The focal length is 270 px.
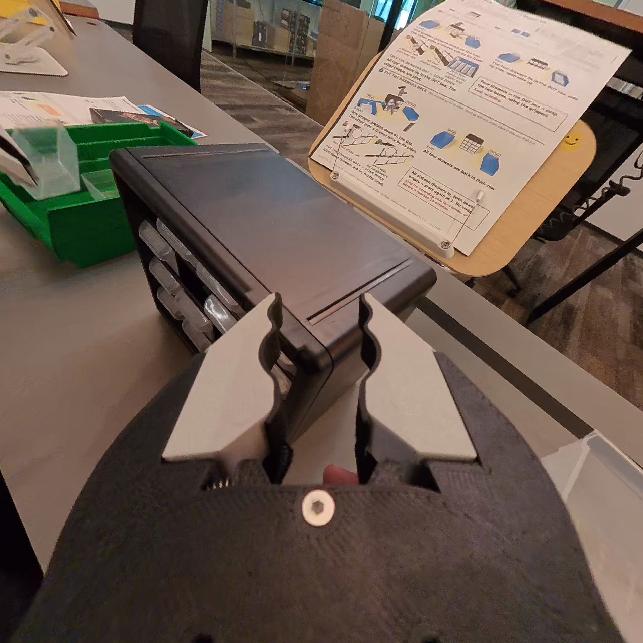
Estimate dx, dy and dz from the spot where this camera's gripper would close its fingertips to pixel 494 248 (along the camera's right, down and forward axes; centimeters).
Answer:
(23.0, -8.2, 20.6)

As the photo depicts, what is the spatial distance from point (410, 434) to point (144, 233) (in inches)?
11.63

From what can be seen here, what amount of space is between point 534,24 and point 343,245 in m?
0.531

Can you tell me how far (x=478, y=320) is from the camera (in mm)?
564

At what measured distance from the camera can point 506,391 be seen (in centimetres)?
46.2

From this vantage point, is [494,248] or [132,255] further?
[132,255]

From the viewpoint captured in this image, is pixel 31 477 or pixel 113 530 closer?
pixel 113 530

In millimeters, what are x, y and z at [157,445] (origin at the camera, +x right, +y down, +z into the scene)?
(-38, 29, 63)

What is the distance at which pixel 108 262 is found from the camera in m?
0.418

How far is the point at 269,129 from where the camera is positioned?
272.3 cm

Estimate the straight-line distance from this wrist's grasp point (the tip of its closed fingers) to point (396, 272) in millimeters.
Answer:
96

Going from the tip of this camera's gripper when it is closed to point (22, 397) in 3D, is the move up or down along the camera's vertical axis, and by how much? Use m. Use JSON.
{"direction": "down", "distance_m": 0.095}

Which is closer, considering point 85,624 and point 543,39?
point 85,624

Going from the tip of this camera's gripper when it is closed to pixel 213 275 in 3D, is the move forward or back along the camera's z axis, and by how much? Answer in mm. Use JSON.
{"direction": "forward", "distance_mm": 33}

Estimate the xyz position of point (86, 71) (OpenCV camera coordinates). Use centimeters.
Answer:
(-71.7, -76.3, 82.3)

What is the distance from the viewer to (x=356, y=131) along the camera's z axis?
1.365 ft

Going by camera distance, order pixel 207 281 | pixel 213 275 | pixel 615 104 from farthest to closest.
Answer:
pixel 615 104 → pixel 207 281 → pixel 213 275

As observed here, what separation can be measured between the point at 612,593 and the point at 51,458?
623 mm

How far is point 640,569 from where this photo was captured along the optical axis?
13.13 inches

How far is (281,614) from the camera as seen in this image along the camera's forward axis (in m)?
0.038

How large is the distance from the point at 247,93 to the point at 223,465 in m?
4.286

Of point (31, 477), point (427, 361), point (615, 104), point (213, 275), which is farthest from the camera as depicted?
point (615, 104)

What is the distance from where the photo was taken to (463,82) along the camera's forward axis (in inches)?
14.90

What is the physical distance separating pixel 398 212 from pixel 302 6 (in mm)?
6221

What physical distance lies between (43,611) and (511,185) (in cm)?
48.5

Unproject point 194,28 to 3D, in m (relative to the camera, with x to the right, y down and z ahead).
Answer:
(-0.518, -1.194, 1.100)

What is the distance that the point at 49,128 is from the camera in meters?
0.388
